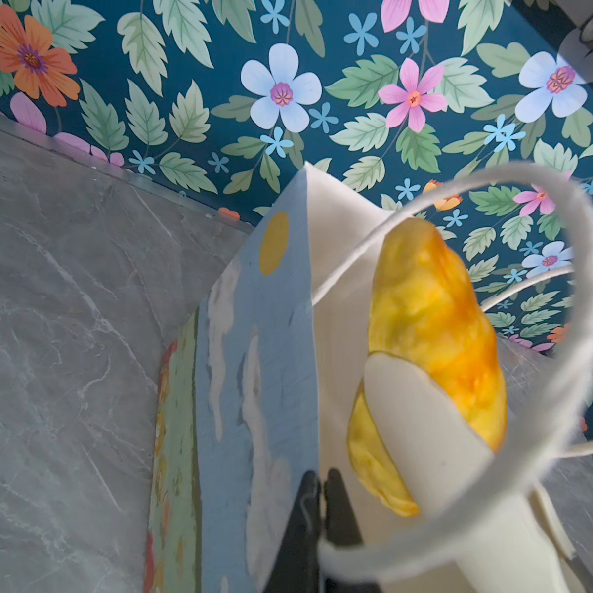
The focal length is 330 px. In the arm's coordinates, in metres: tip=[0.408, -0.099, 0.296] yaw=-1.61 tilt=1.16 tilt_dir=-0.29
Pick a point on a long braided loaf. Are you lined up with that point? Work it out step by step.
Long braided loaf: at (429, 317)
Spot straight below the gripper: (270, 506)
Offset right in the picture: about 0.025 m
Offset up in the picture: about 0.046 m
Picture right, in the arm's axes = (cos(yaw), sin(yaw)) = (cos(-1.61), sin(-1.61)) = (-0.039, -0.999)
Picture up, in the arm's axes = (-sin(yaw), cos(yaw)) = (0.999, -0.039)
Move = offset right * picture right + offset up * picture up = 0.025 * (-0.039, -0.999) + 0.046 * (0.999, -0.039) = (0.045, -0.027) m
Goal = tip + move = (0.408, -0.099) + (0.045, -0.027) = (0.453, -0.126) m
Distance to move = sqrt(0.045^2 + (-0.027)^2) = 0.052 m
Lined up (within 0.02 m)? 0.052 >= 0.02, so no
